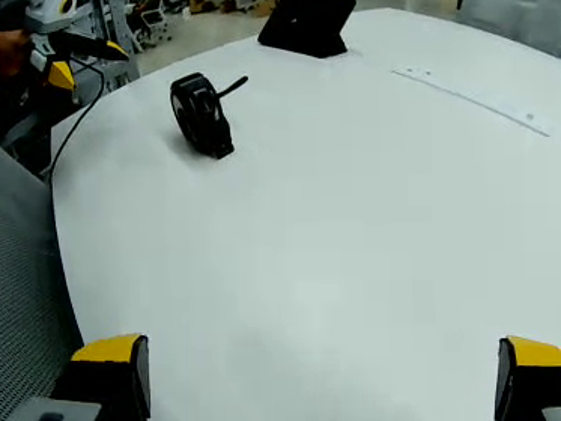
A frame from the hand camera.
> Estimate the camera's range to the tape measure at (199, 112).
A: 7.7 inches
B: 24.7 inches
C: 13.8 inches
C
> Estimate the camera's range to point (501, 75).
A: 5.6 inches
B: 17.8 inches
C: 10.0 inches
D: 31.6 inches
B
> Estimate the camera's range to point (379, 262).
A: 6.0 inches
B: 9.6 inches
B
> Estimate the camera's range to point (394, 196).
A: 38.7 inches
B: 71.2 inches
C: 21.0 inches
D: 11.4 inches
D
